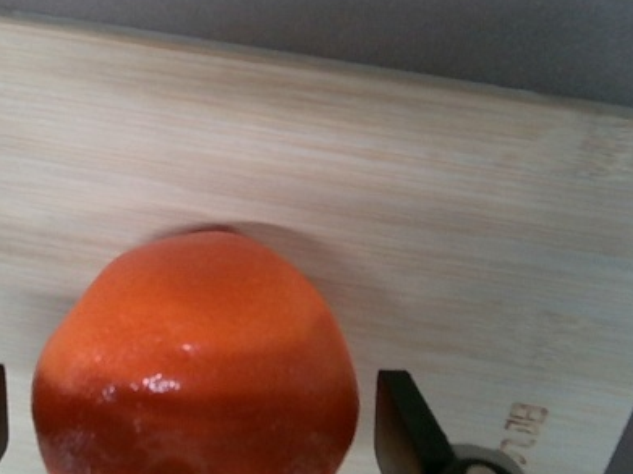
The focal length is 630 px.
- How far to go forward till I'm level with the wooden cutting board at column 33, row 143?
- Roughly 0.8 centimetres.
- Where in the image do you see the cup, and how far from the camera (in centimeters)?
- Cup not visible.
